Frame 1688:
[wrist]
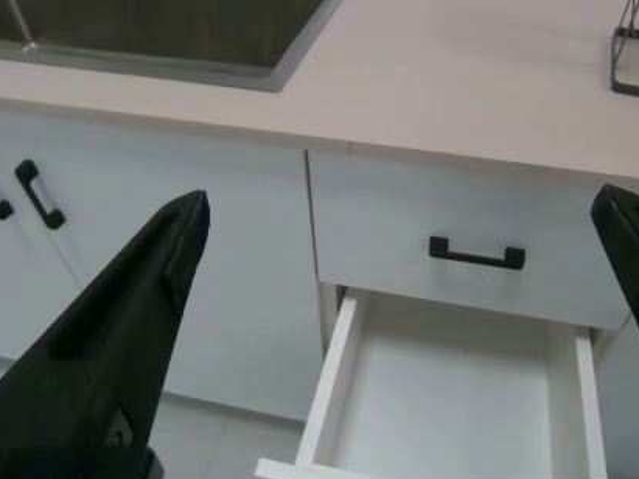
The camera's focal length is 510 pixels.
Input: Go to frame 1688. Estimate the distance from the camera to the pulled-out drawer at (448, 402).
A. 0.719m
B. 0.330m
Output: A
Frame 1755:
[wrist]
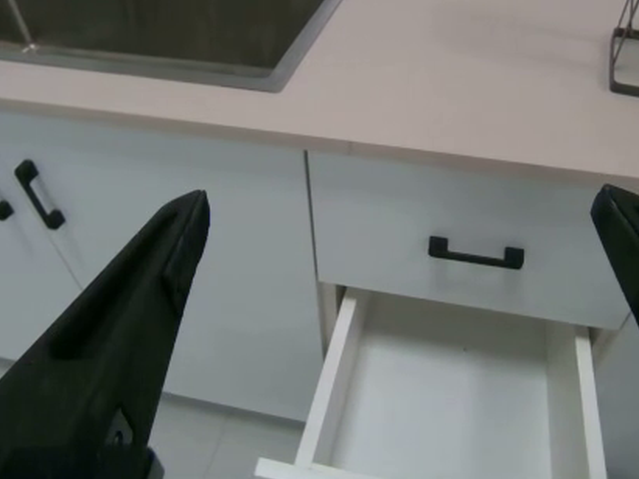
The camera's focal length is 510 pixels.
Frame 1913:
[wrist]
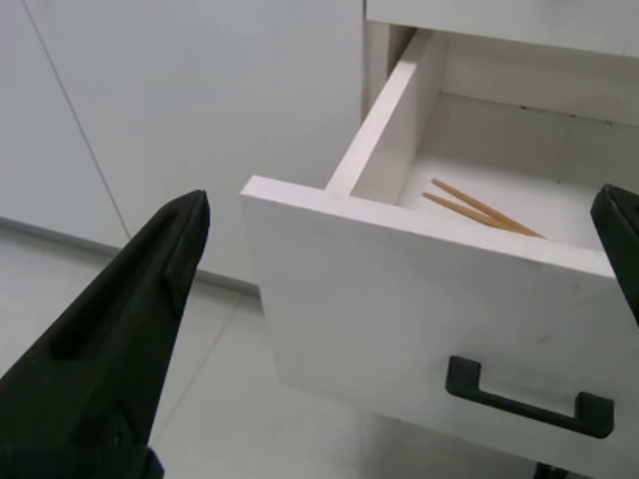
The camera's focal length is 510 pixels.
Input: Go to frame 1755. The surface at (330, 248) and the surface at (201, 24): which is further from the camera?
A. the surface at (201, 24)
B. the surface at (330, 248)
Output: A
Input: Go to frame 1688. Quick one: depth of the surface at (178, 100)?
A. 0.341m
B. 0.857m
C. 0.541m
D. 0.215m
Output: C
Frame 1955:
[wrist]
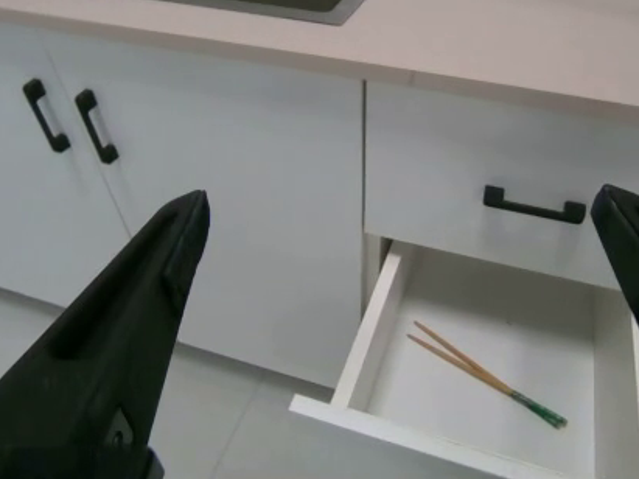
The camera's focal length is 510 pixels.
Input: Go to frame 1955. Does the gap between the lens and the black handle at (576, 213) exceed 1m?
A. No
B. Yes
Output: A
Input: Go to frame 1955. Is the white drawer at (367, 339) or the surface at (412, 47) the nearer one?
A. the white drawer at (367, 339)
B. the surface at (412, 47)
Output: B
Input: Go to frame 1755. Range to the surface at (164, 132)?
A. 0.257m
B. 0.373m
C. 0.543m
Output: C
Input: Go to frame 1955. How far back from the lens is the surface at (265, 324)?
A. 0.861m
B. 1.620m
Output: A
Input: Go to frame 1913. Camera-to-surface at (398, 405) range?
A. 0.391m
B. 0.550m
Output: A
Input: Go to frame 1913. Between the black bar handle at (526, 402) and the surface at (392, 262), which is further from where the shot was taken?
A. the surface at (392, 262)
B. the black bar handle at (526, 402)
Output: B
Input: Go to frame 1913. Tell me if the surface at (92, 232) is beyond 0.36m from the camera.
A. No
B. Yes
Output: B
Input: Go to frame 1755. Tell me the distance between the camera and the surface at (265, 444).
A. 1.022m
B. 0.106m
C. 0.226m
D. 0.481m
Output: A
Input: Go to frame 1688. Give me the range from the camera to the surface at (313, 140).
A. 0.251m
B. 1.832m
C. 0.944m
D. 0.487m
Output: D
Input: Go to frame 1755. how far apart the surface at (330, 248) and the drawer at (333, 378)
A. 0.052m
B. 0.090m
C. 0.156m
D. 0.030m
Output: C
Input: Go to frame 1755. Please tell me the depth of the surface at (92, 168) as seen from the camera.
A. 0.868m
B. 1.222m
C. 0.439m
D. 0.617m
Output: D
